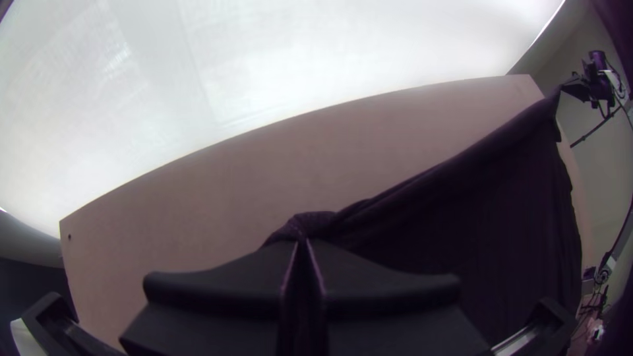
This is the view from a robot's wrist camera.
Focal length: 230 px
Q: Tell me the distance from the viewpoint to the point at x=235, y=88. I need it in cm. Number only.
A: 26.0
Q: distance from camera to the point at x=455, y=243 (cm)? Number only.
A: 19.0
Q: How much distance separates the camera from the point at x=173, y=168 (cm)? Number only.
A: 19.0
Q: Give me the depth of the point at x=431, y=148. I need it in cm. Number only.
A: 21.8
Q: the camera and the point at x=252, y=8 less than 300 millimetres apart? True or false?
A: true
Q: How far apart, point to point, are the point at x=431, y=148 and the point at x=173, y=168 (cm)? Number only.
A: 26.5
